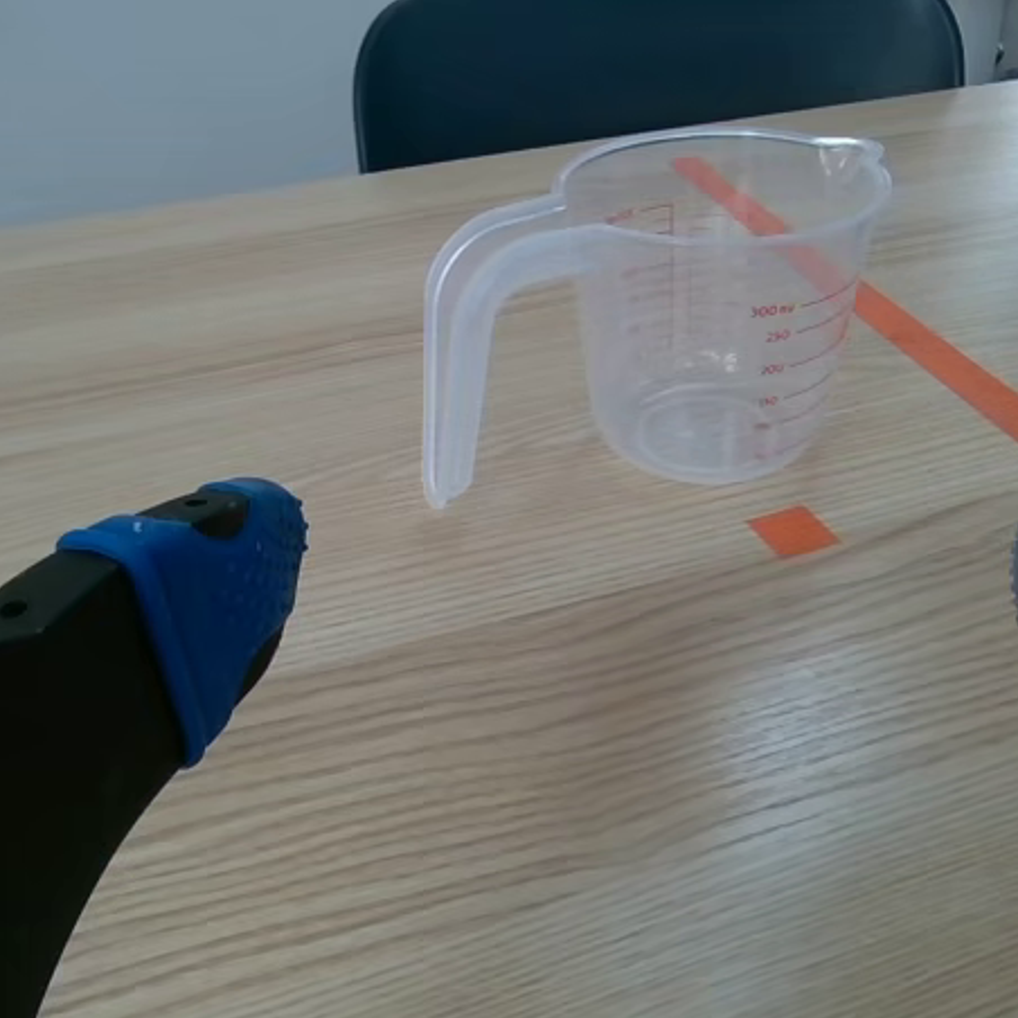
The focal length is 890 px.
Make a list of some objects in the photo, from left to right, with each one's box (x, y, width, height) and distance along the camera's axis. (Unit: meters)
1. clear plastic measuring cup: [423, 128, 467, 379]; 0.226 m
2. orange tape: [748, 507, 92, 52]; 0.263 m

